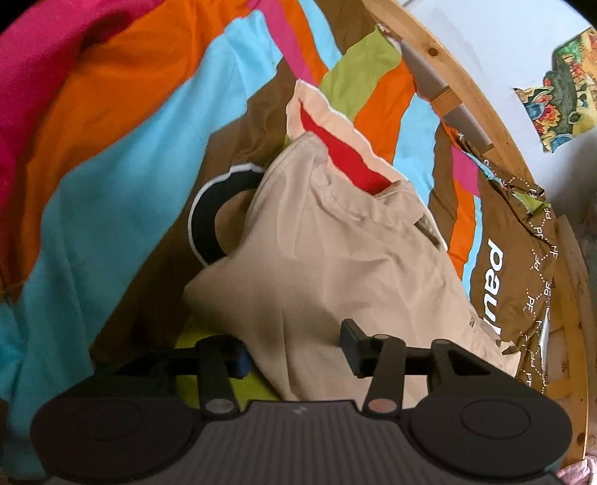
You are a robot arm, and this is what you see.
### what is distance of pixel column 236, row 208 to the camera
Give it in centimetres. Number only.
19.9

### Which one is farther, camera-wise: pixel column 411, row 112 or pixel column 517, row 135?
pixel column 517, row 135

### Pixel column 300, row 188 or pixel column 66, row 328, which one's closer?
pixel column 66, row 328

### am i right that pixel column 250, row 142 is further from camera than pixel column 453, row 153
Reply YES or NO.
NO.

